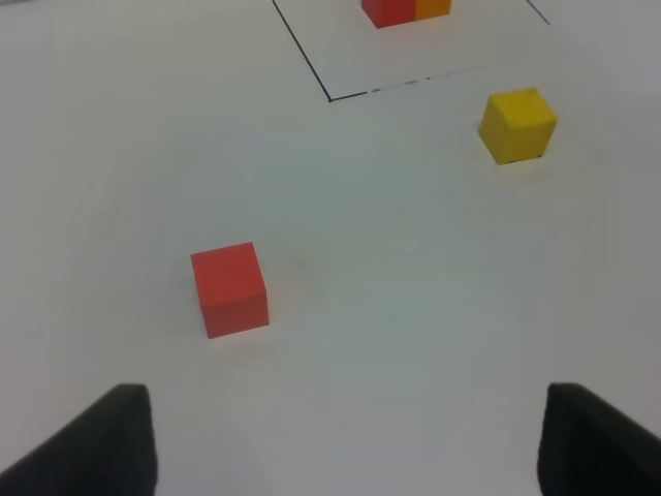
Question: Which way, right or left, must a person slide the yellow cube at 520,121 in this image to put it in line with the gripper?
Answer: left

Question: Horizontal direction for moving the yellow cube at 520,121 to the red block at 228,274? (left/right)
Answer: left

Question: Down or up in the picture: which way must the red block at 228,274 go to end up at the yellow cube at 520,121?
Answer: up

